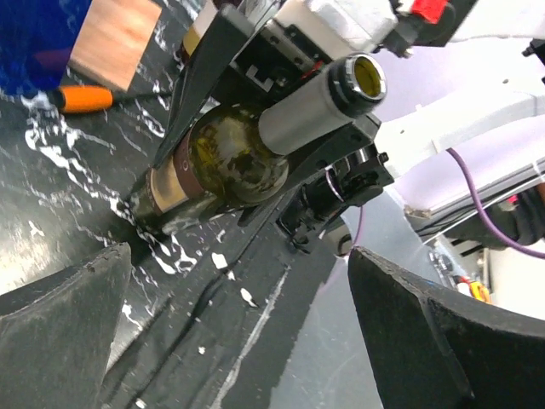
Question: Which one's nearer, point <176, 308> or point <342, 339>?
Answer: point <176, 308>

Question: How far does point <512, 83> lie from the point of view of this shot? A rough figure will do.
Answer: approximately 44 cm

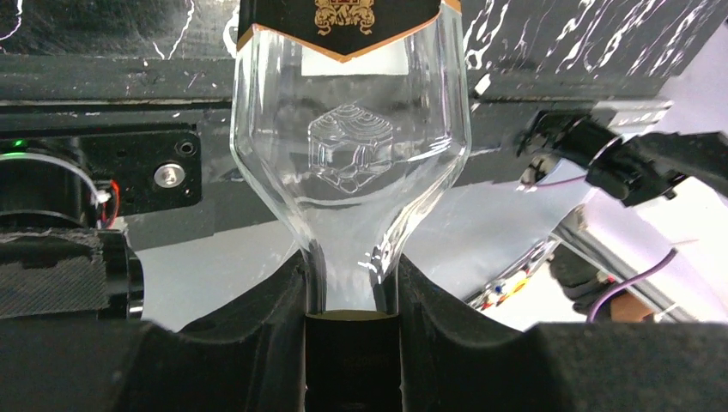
Question: Which one's nearer, point <590, 294> or point <251, 353>?
Answer: point <251, 353>

Question: How far does point <80, 272> lie from the point of view of this shot? A rough figure will do.
Answer: approximately 15 cm

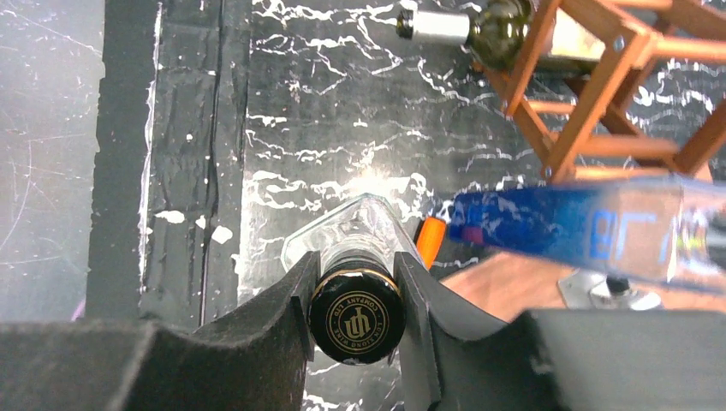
Question: Which one's nearer, point <326, 335> or point <289, 156>?
Answer: point <326, 335>

Question: How far does point <634, 193> lie from the point of view of this shot? A rough figure will do.
Answer: approximately 21 cm

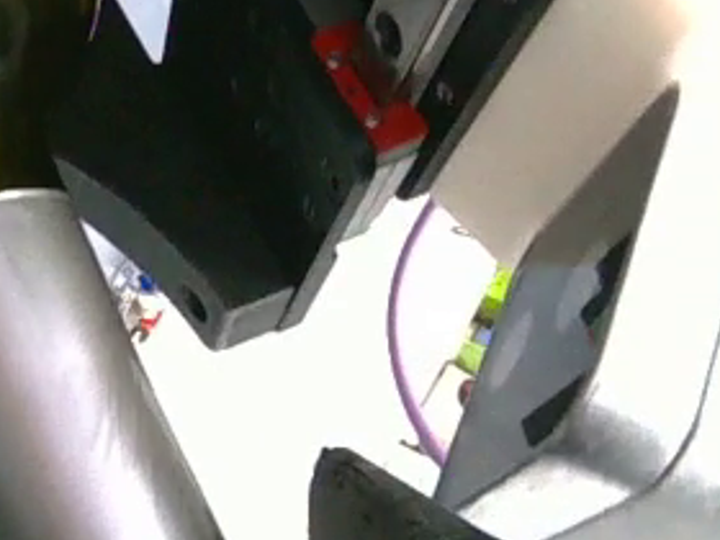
Question: Which one's nearer, point <595, 255> or point <171, 111>?
Answer: point <595, 255>

Question: How far does point <515, 99> lie from the point of view of this shot? A rough figure will do.
Answer: approximately 14 cm

